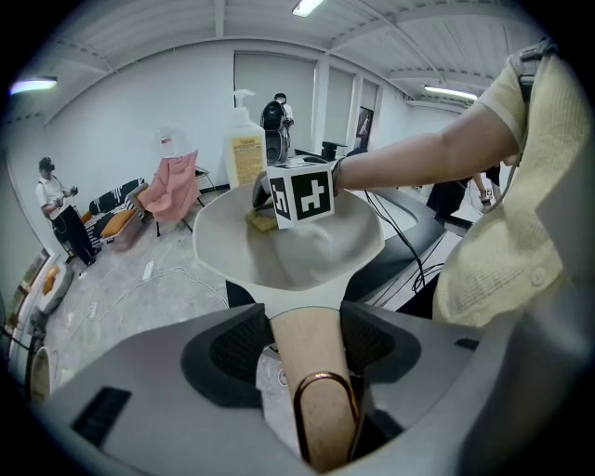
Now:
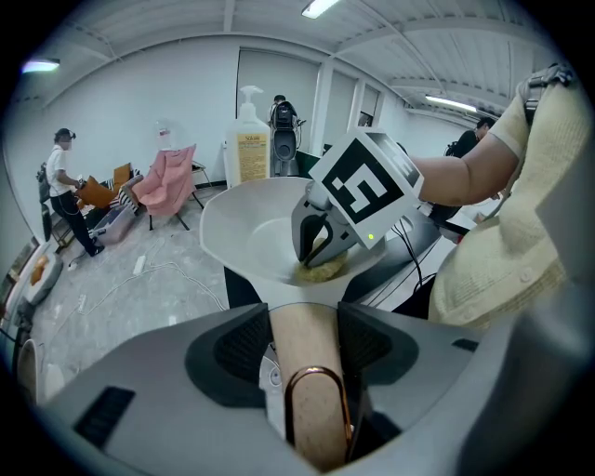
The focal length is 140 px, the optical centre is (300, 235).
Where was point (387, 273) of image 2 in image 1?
[390, 271]
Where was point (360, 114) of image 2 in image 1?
[360, 109]
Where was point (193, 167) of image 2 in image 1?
[197, 173]
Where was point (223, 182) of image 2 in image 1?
[227, 186]
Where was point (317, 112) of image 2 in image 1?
[316, 110]
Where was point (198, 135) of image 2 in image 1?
[199, 141]
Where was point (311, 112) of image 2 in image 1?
[310, 110]
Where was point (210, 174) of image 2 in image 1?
[214, 178]
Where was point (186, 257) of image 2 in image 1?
[193, 262]
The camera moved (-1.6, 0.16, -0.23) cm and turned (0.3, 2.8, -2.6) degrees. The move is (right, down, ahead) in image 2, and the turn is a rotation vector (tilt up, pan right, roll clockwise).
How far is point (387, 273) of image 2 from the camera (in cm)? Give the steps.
Match in image 1: (390, 271)
Lens distortion: too large to triangulate
Estimated depth ≈ 26.2 cm
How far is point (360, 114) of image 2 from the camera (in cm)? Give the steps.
Match in image 1: (360, 109)
Lens distortion: too large to triangulate
Estimated depth ≈ 276.6 cm
